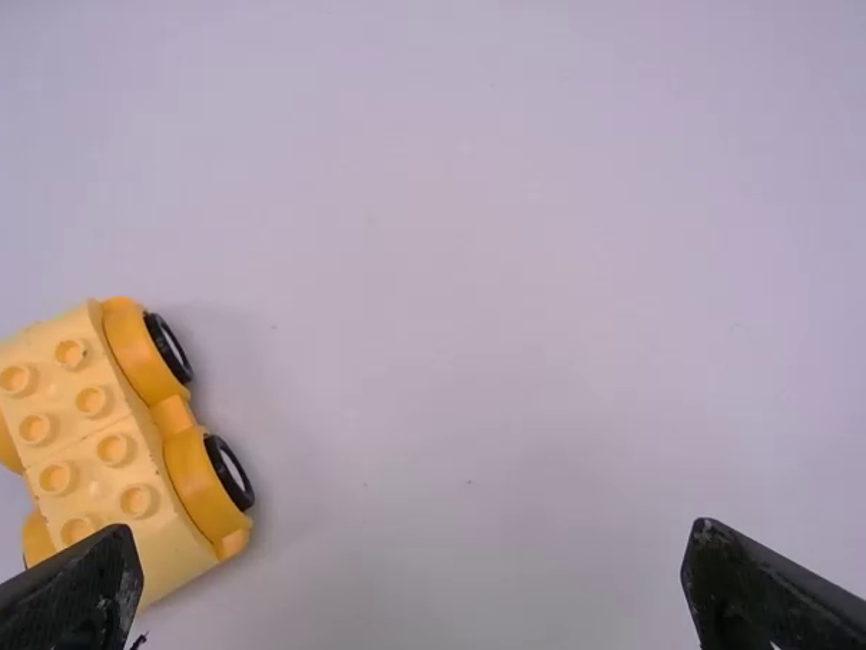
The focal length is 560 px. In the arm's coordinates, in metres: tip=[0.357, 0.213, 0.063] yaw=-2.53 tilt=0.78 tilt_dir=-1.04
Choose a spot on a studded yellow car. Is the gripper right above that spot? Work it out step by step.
Studded yellow car: pixel (102, 444)
Where the gripper would land: (392, 547)
Gap right in the picture ~ -0.082 m
Gap up in the picture ~ 0.027 m
Picture right, in the arm's axes = (cos(yaw), sin(yaw)) = (cos(-2.53), sin(-2.53)) = (-0.819, -0.574)
Picture up, in the arm's axes = (-sin(yaw), cos(yaw)) = (0.574, -0.819)
Move = gap right * picture right + gap up * picture up = -0.082 * (-0.819, -0.574) + 0.027 * (0.574, -0.819) = (0.083, 0.025) m
Goal = tip + move = (0.357, 0.213) + (0.083, 0.025) = (0.440, 0.238) m
Distance to move = sqrt(0.083**2 + 0.025**2) = 0.087 m
Lined up (within 0.02 m)? 0.087 >= 0.02, so no
